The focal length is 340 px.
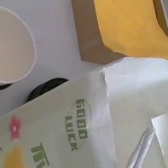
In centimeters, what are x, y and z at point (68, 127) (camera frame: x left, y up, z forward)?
(1.1, -3.0, 23.2)

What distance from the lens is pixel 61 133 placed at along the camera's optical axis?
238 millimetres

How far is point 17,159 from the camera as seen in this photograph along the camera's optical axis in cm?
28.4

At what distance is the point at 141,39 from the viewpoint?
680 millimetres

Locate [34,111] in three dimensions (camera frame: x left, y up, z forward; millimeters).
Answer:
(40, -22, 268)

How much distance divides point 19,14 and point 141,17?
277mm

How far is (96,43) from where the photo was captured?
58.0 centimetres

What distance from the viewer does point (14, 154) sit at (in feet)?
0.95

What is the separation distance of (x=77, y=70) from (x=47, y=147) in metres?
0.35

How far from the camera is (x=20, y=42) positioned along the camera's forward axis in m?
0.36

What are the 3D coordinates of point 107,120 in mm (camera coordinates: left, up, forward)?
(-15, -23, 217)

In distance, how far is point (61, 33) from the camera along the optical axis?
1.949 feet

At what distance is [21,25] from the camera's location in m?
0.36

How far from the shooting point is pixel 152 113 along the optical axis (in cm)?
31.9

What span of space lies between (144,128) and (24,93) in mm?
228

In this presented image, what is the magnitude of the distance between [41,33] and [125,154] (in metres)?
0.29
